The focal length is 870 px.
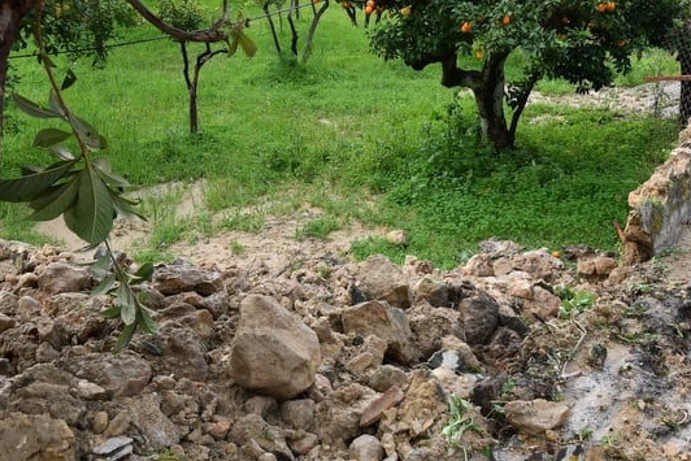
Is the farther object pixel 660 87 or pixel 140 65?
pixel 140 65

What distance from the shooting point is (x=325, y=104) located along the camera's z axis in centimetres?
1274

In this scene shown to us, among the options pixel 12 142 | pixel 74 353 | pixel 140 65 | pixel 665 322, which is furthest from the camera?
pixel 140 65

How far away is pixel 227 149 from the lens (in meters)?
10.7

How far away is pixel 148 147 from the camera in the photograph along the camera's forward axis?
1094 centimetres

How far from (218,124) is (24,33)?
2.98 meters

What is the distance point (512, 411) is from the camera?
352 centimetres

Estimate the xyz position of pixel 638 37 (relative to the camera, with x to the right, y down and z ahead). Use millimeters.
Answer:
(2868, -1892, 8459)

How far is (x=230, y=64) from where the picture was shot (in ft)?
53.0

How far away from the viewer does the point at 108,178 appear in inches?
109

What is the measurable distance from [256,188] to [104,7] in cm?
324

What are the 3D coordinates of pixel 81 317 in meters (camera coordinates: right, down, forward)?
(-1.15, 0.38, 3.87)

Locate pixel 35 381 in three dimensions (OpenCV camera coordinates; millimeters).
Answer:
(-1097, 537, 3153)

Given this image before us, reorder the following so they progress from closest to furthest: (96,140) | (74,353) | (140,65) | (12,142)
(96,140)
(74,353)
(12,142)
(140,65)

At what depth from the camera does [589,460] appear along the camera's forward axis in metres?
2.91

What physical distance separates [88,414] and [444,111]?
9.34 m

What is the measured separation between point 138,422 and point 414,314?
5.39 feet

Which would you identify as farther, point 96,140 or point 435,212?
point 435,212

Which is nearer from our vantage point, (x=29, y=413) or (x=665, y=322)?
(x=29, y=413)

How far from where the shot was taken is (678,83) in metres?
11.9

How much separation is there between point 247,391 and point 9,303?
4.88 ft

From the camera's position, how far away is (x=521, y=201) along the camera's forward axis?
8129 mm

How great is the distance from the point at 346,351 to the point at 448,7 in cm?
507
